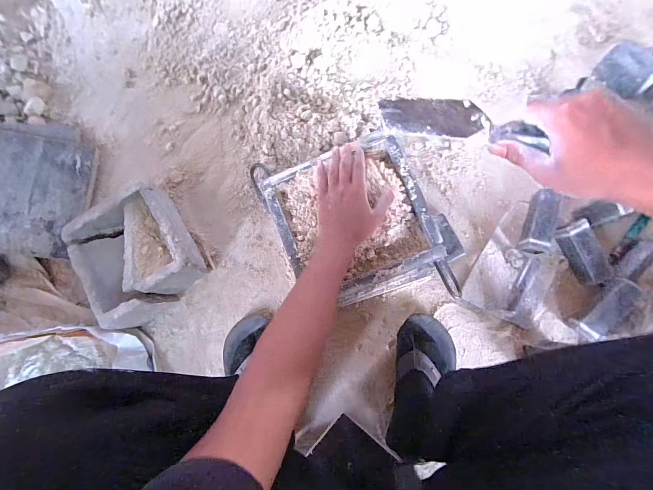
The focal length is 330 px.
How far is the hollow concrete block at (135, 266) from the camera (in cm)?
64.0
